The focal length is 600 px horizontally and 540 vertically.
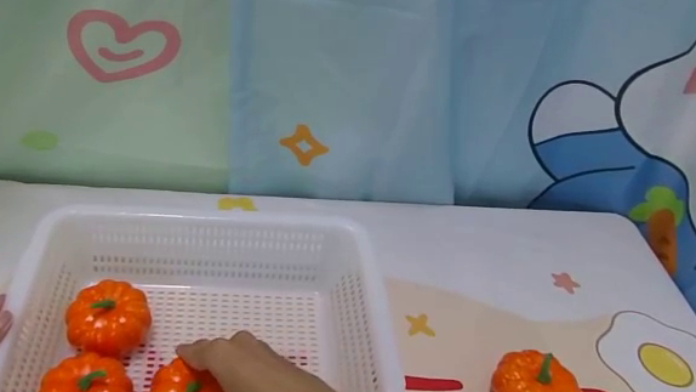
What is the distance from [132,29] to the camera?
604 millimetres

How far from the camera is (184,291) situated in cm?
68.4

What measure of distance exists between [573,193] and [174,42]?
1.982 ft

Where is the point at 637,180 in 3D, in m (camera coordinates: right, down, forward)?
(0.377, -0.028, 0.864)

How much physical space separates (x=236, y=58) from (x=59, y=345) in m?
0.37

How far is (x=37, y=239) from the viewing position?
22.40 inches

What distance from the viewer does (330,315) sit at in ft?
2.21

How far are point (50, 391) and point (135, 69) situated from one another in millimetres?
371

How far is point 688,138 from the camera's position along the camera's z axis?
80.8 cm

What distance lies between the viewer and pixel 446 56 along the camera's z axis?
2.114 feet

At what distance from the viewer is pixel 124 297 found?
0.60 metres

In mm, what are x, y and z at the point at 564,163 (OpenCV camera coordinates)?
(286, -53, 859)

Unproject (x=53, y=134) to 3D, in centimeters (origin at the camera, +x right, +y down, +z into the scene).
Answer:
(-37.3, -8.3, 71.5)

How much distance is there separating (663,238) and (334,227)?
474 millimetres

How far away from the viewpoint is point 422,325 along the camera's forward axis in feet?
2.35

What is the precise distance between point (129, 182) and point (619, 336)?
622mm

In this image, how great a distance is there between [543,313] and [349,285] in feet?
0.82

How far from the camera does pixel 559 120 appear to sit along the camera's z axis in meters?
0.80
